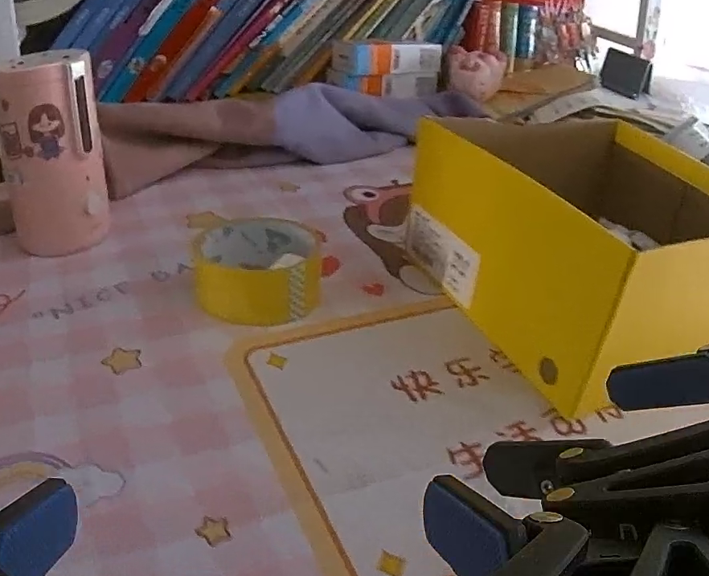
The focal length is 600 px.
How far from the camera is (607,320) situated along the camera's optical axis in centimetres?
31.4

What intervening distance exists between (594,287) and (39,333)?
0.359 metres

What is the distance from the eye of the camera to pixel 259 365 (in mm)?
371

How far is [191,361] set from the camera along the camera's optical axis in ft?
1.210

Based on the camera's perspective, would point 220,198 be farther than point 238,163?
No

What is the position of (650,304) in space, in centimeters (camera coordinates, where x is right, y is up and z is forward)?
(17.5, -0.6, 32.3)

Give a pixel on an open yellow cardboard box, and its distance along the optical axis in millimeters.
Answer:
(572, 260), 333 millimeters

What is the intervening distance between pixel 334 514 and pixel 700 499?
21.0cm

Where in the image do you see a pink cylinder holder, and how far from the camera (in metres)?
(50, 152), 0.420 metres

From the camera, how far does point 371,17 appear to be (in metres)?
0.781

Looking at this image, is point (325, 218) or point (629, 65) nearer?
point (325, 218)

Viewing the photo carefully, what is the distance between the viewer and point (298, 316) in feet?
1.365

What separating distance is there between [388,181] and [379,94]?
0.649 ft

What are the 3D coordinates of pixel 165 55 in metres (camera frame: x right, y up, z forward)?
(-0.228, 0.300, 0.698)

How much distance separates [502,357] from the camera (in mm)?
403

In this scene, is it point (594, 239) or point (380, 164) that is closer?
point (594, 239)

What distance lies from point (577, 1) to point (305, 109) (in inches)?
24.03

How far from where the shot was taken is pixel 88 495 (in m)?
0.270

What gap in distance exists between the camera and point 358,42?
738 millimetres
